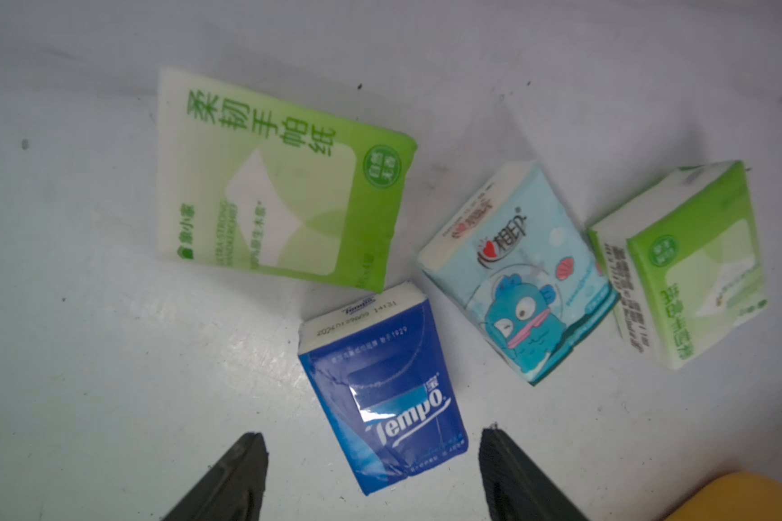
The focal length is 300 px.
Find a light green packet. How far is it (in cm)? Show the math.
Location: (282, 178)
Opposite edges: (158, 160), (396, 216)
Size in the image = √((396 − 158)² + (216 − 160)²) = 244 px
Real size ≈ 7.0 cm
Distance = focal length × real size ÷ size in the image = 300 × 7.0 ÷ 244 = 8.6 cm
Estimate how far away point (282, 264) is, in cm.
9.6
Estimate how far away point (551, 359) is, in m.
0.127
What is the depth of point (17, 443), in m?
0.125
